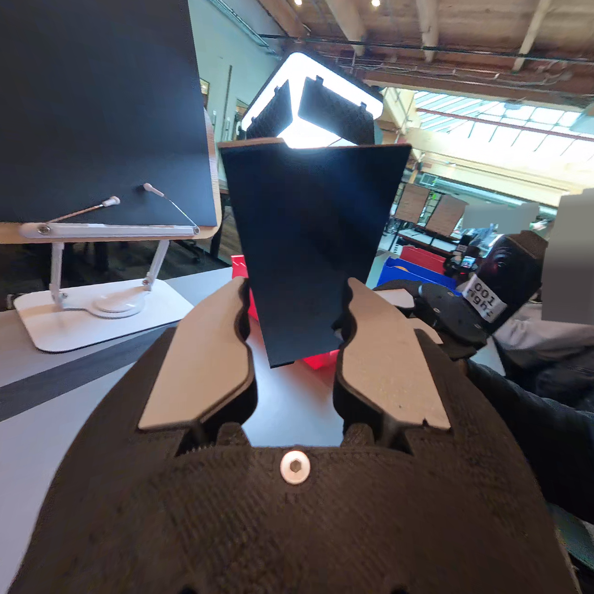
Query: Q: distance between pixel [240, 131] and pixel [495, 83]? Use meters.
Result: 4.153
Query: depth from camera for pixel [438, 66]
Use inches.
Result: 157.1
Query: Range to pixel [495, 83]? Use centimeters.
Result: 369.7
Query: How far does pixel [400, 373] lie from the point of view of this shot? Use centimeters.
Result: 7.5
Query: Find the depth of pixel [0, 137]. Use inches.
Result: 10.0
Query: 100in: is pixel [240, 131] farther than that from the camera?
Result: Yep
